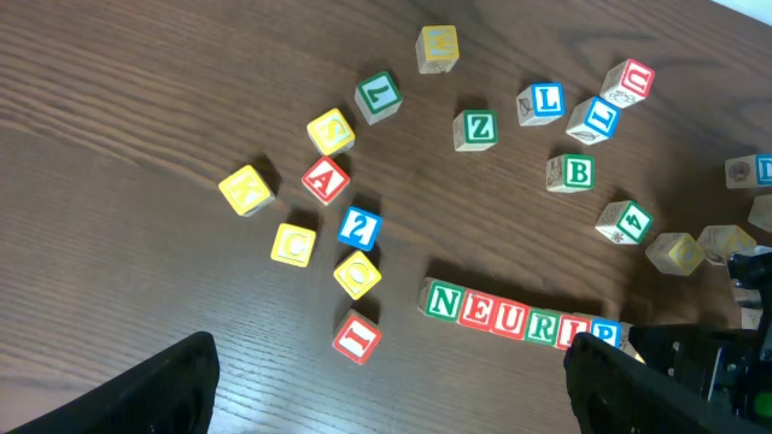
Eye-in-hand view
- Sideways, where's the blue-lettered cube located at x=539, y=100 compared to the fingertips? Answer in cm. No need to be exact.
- right: 14 cm
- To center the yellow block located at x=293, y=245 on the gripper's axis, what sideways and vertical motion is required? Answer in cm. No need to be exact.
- left: 8 cm; down: 9 cm
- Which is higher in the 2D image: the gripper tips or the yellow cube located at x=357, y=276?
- the yellow cube located at x=357, y=276
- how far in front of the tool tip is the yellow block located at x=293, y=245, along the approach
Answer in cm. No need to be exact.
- approximately 20 cm
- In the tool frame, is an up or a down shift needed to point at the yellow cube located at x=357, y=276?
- down
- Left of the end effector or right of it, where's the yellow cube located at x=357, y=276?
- left
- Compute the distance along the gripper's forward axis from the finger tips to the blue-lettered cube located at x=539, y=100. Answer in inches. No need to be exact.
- approximately 11 in
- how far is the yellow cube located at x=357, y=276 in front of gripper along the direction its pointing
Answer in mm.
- approximately 195 mm
